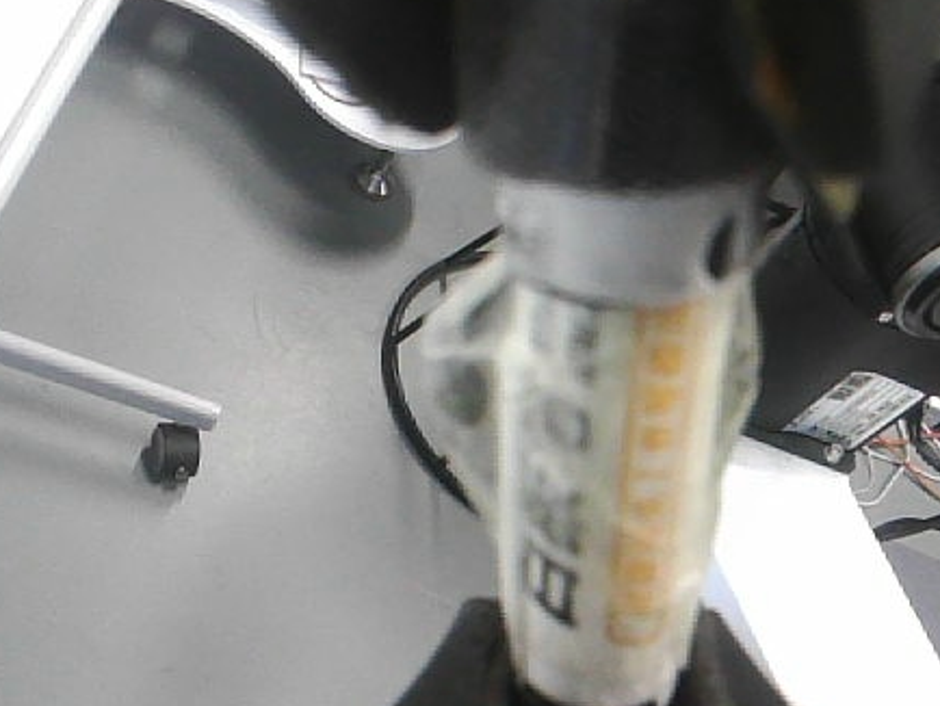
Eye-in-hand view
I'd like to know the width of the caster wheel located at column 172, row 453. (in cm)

5.5

